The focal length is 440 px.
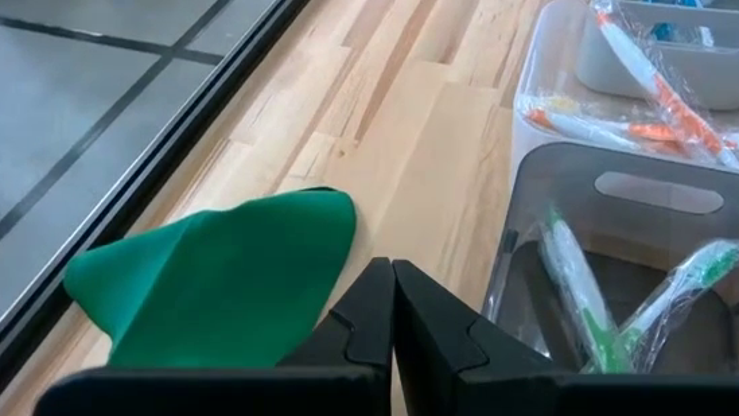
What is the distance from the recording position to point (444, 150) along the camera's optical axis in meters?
0.34

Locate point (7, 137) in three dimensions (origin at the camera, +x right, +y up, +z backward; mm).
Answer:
(-1588, 307, -1832)

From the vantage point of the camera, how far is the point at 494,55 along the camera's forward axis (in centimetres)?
40.4

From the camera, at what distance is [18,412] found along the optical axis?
0.840 ft

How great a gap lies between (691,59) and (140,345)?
402mm

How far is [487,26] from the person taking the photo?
431 millimetres

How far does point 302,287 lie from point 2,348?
19.8 cm

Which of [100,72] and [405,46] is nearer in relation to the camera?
[405,46]

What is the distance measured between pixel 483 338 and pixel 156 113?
2005 mm

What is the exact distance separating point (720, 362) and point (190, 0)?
8.851ft

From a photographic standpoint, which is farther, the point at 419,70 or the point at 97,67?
the point at 97,67

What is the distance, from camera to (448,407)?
0.209 feet

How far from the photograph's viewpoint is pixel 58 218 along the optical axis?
4.955ft

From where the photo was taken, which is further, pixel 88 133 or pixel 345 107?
pixel 88 133

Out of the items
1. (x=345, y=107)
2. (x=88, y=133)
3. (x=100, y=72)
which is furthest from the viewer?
(x=100, y=72)

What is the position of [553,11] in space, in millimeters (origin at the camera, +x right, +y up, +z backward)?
(127, 136, -305)

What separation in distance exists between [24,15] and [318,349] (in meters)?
3.34

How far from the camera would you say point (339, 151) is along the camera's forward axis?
354 millimetres

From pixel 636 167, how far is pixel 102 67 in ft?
7.94

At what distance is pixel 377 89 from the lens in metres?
0.39

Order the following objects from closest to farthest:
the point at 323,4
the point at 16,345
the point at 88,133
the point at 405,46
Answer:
the point at 16,345 → the point at 405,46 → the point at 323,4 → the point at 88,133

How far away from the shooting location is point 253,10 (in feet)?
7.18

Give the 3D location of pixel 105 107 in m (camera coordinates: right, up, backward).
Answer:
(-1.167, 0.447, -1.872)
